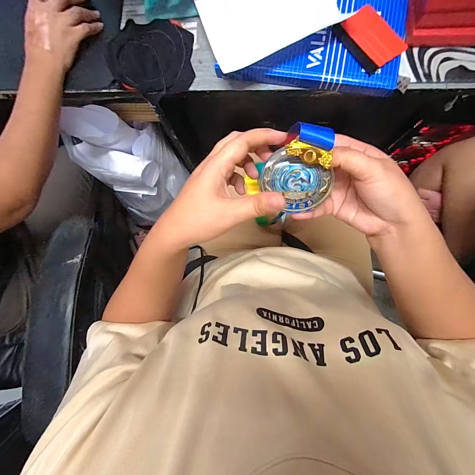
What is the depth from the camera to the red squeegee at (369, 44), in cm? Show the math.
Edges: (351, 15), (390, 61)
True span across the view ≈ 9.2 cm
Apparent span = sqrt((390 - 351)^2 + (61 - 15)^2) = 60 px
Focal length ≈ 240 px
Distance = focal length * true span / apparent span = 240 * 9.2 / 60 = 36.8 cm
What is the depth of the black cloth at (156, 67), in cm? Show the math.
Edges: (108, 62), (191, 62)
True span across the view ≈ 14.0 cm
Apparent span = 191 - 108 = 83 px
Distance = focal length * true span / apparent span = 240 * 14.0 / 83 = 40.5 cm
